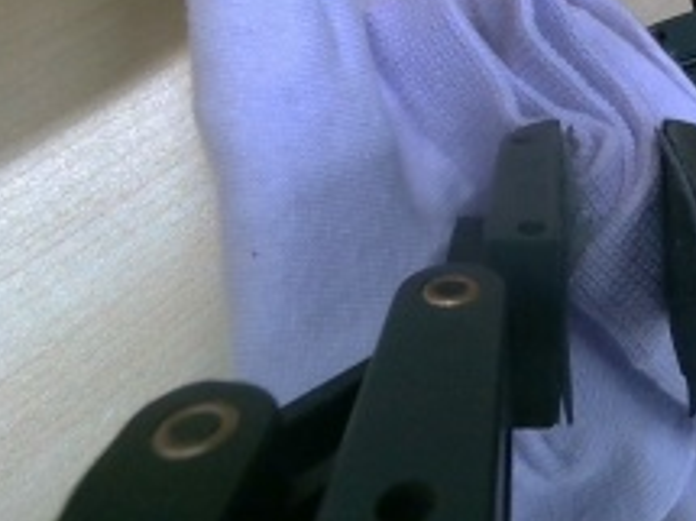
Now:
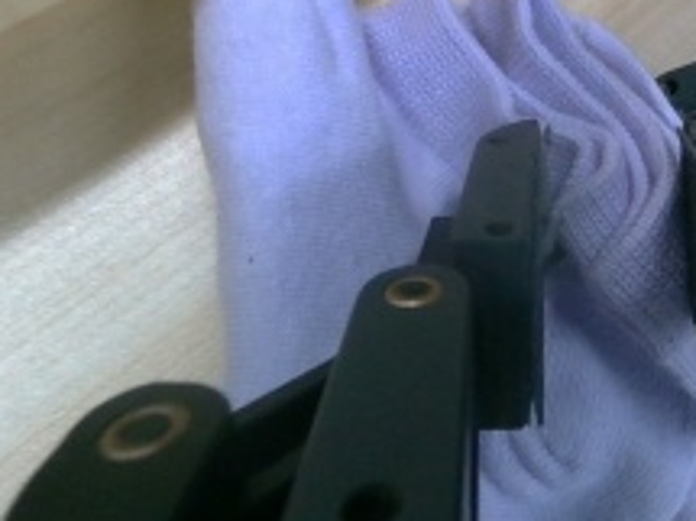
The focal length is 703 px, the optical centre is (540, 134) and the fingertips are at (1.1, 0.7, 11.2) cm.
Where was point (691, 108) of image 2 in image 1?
[678, 59]
